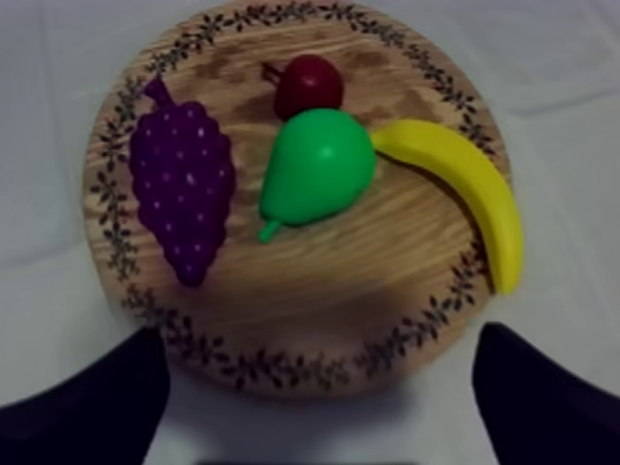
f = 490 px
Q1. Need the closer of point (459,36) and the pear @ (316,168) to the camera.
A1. The pear @ (316,168)

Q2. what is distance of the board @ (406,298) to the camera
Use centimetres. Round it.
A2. 31 cm

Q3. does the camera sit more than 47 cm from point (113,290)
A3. No

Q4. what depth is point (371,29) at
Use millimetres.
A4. 368 mm

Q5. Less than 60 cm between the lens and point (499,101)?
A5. Yes

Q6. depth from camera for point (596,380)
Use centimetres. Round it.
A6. 31 cm

